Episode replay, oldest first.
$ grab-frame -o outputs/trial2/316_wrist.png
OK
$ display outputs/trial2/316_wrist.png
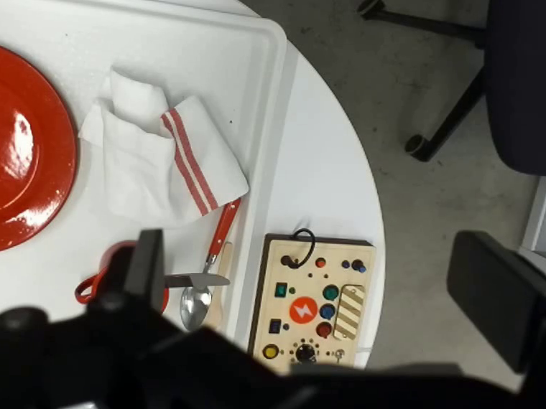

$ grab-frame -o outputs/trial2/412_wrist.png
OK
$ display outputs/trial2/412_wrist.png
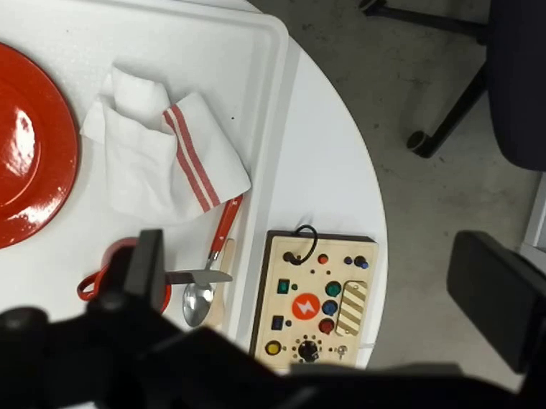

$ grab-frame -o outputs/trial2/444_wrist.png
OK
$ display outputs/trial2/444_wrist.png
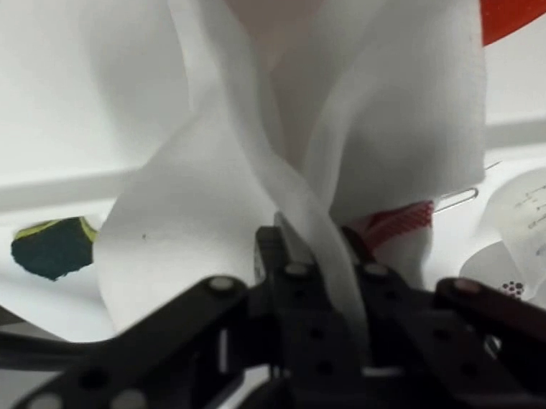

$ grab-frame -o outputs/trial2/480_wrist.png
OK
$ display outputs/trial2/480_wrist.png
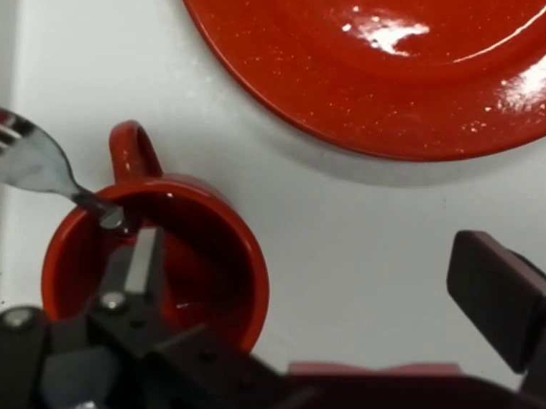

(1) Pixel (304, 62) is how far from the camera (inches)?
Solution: 10.5 inches
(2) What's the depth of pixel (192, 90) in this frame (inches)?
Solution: 11.0 inches
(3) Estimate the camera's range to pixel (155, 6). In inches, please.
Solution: 10.7 inches
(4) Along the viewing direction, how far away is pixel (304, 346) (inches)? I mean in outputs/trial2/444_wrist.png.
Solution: 3.8 inches
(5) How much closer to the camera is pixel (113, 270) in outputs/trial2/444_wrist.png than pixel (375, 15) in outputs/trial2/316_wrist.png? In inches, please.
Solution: 44.8 inches
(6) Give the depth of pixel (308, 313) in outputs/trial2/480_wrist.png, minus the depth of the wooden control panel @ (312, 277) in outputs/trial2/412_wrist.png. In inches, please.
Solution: -15.9 inches
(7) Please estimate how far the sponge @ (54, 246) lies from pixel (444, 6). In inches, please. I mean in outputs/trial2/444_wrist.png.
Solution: 13.0 inches
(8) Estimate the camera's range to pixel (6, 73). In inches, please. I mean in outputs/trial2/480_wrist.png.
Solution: 10.3 inches
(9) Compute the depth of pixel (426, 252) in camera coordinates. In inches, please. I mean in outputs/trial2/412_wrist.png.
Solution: 63.2 inches
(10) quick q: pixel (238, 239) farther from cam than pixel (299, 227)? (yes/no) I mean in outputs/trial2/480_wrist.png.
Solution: no
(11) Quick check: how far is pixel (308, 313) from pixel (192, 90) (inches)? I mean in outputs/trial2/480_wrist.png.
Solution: 5.5 inches
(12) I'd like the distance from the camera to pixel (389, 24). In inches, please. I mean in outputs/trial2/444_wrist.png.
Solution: 6.3 inches
